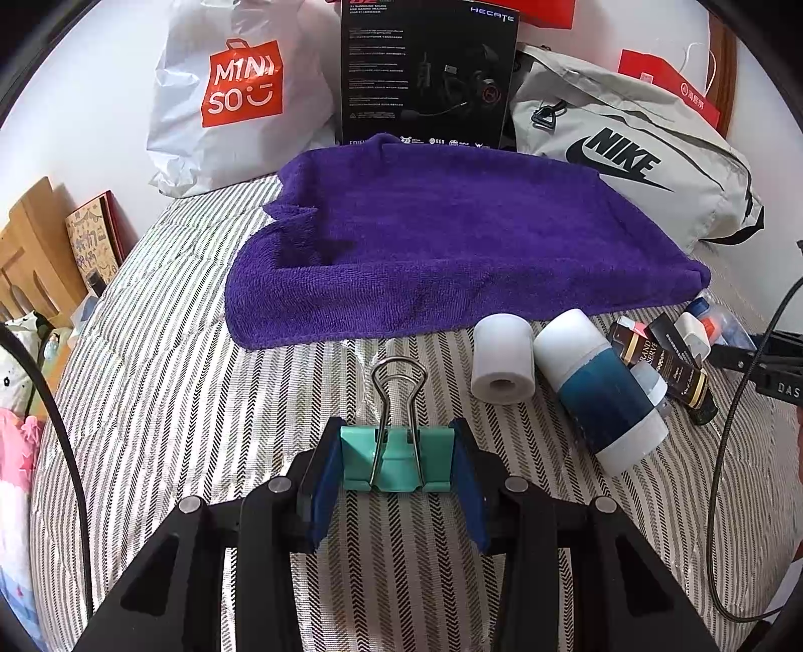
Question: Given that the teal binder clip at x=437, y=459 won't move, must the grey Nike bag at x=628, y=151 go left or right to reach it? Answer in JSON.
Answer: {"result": "left"}

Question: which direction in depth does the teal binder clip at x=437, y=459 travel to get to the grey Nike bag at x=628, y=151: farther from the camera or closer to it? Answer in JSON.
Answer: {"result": "farther"}

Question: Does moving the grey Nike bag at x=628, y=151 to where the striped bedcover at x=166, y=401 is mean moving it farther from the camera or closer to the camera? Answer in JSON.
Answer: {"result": "closer"}

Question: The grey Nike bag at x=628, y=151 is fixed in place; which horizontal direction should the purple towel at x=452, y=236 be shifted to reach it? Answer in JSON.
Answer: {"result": "right"}

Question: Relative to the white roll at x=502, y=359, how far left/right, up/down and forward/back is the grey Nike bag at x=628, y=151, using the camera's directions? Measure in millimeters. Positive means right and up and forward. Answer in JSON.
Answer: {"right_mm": 231, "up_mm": 239, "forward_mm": 109}

